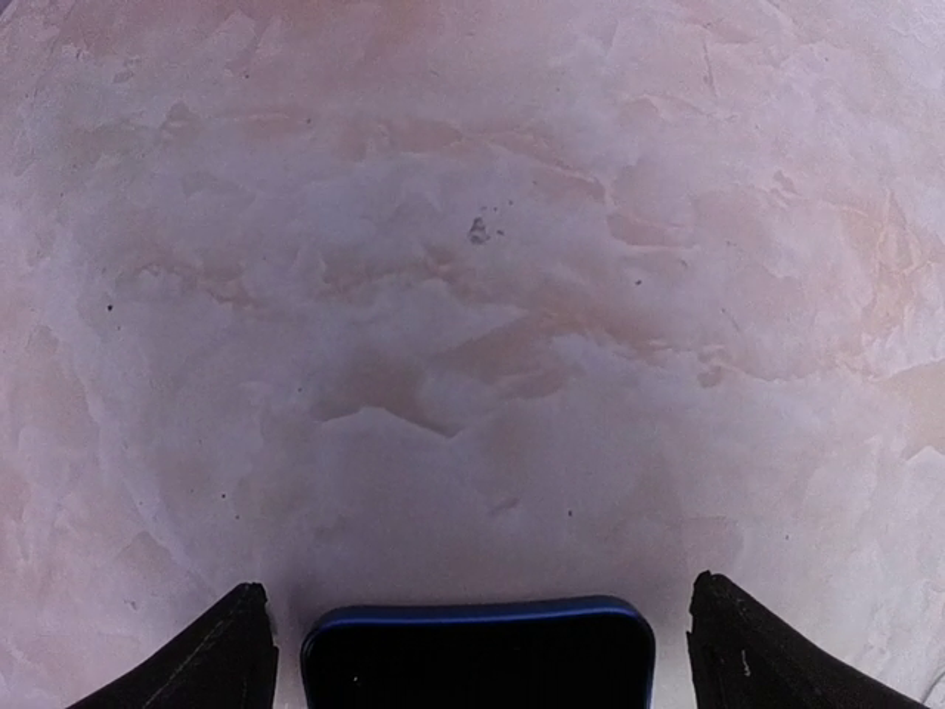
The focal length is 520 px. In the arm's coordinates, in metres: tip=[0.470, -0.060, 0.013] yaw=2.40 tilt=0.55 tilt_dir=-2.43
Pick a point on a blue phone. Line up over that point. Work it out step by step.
Blue phone: at (582, 650)
Spot straight below the gripper: (480, 613)
Gap right in the image ≈ 0.019 m
Gap up in the image ≈ -0.008 m
Image right, in the arm's axes = (cos(yaw), sin(yaw)) = (cos(2.40), sin(2.40)) = (-0.737, 0.675)
Image up, in the arm's axes = (-sin(yaw), cos(yaw)) = (-0.675, -0.737)
Move = gap right × image right + gap up × image up = 0.019 × (-0.737, 0.675) + (-0.008) × (-0.675, -0.737) = (-0.009, 0.019) m
Goal = tip + move = (0.470, -0.060) + (-0.009, 0.019) = (0.461, -0.041) m
Distance to move = √((-0.009)² + 0.019²) = 0.021 m
Lined up before the move (within 0.02 m)? 0.021 ≥ 0.02, so no
